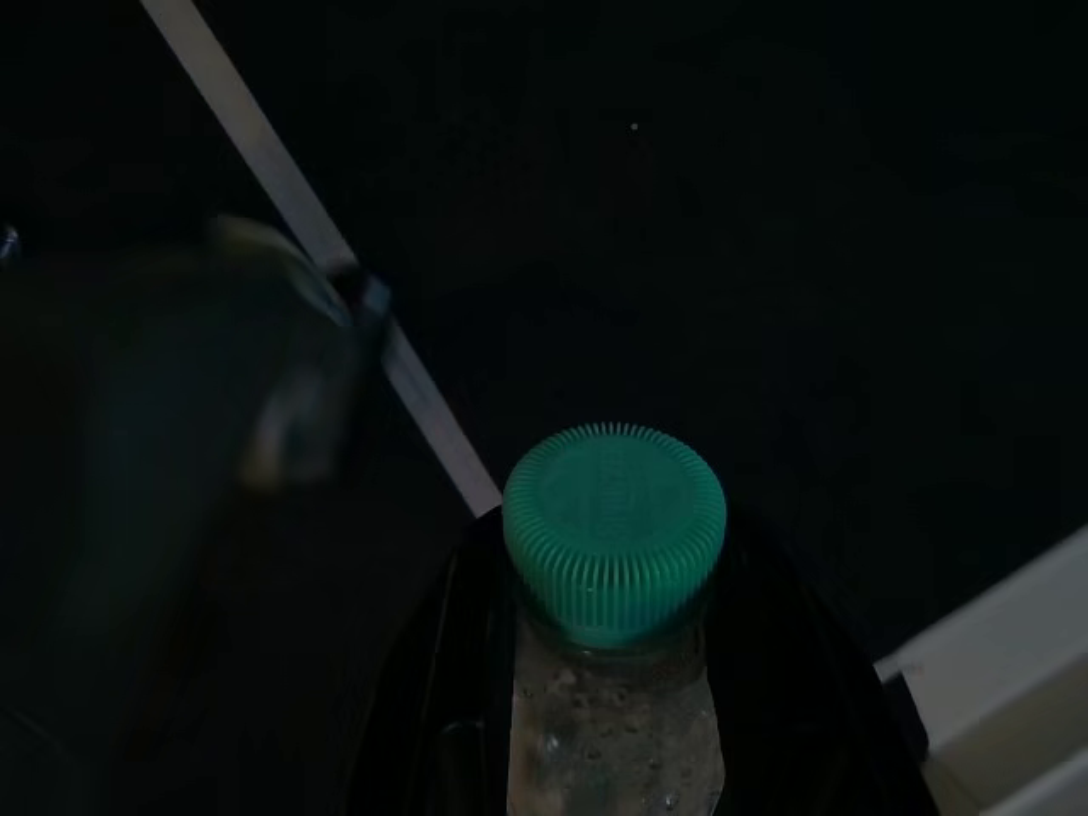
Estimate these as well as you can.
What's the green cap's width in mm? Digits only.
Answer: 27
